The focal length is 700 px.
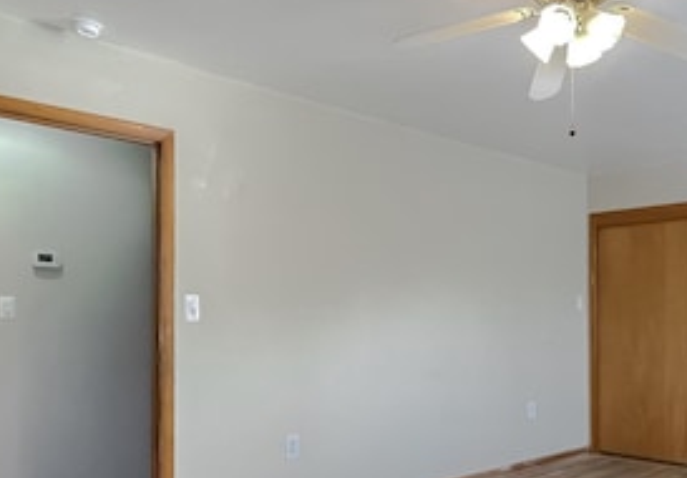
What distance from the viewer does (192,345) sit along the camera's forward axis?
140 inches

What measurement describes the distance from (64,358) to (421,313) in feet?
7.07

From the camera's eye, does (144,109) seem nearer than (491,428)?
Yes

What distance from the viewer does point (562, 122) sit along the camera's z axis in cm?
429

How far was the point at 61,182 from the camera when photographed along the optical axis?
4518 mm

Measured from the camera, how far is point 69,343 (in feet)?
14.5

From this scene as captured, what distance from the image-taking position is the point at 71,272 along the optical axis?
177 inches

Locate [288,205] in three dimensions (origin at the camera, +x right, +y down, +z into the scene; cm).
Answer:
(-27, -16, 398)

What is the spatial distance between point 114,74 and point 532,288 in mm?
3260

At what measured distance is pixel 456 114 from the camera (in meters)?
4.23

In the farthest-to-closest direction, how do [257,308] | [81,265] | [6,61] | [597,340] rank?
[597,340], [81,265], [257,308], [6,61]

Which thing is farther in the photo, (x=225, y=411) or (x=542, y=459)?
(x=542, y=459)

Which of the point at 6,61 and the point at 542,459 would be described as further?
the point at 542,459

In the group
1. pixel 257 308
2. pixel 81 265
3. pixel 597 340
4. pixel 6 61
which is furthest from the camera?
pixel 597 340

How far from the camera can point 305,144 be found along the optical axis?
161 inches

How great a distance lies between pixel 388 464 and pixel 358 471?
0.24 m

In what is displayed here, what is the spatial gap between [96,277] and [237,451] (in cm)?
159

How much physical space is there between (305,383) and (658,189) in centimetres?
329

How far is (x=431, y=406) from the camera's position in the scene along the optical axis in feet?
14.7

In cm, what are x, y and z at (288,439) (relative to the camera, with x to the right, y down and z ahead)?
(-28, 111, 381)

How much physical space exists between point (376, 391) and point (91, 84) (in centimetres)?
221

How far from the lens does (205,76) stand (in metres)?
3.76

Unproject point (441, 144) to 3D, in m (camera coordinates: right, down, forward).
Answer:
(0.70, -0.62, 4.77)
